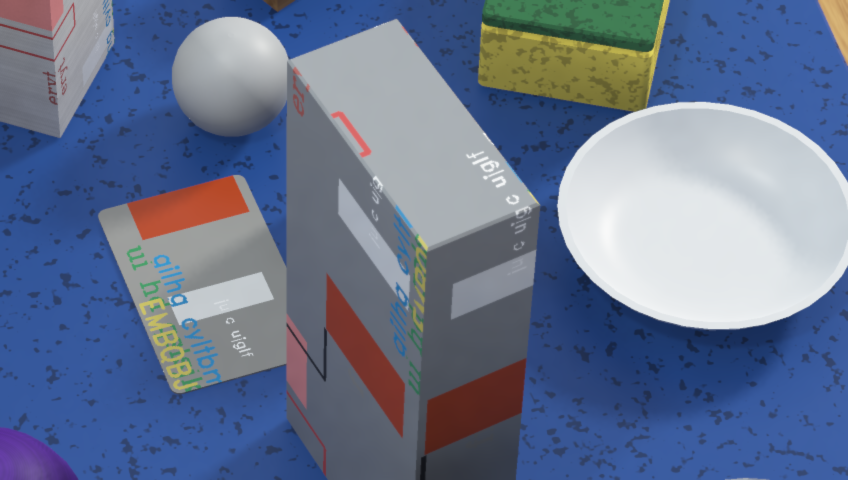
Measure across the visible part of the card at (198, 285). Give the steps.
Physical size ≈ 5.4 cm
Opposite edges: (138, 311), (278, 251)
Apparent size = √((278 - 138)² + (311 - 251)²) = 152 px
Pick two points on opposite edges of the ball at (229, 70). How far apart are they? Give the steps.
Physical size ≈ 4.2 cm
Opposite edges: (226, 136), (232, 17)
Apparent size = √((232 - 226)² + (136 - 17)²) = 119 px
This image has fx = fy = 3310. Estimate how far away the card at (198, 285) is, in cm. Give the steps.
Distance = focal length · physical size / apparent size = 3310 · 5.4 / 152 = 117.6 cm
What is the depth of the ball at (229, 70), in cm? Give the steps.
Distance = focal length · physical size / apparent size = 3310 · 4.2 / 119 = 116.8 cm
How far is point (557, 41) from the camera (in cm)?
117.2
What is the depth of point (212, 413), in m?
1.099
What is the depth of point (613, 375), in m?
1.114
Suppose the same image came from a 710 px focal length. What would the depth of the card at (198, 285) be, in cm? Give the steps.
Distance = focal length · physical size / apparent size = 710 · 5.4 / 152 = 25.2 cm
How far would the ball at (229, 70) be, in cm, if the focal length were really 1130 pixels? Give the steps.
Distance = focal length · physical size / apparent size = 1130 · 4.2 / 119 = 39.9 cm
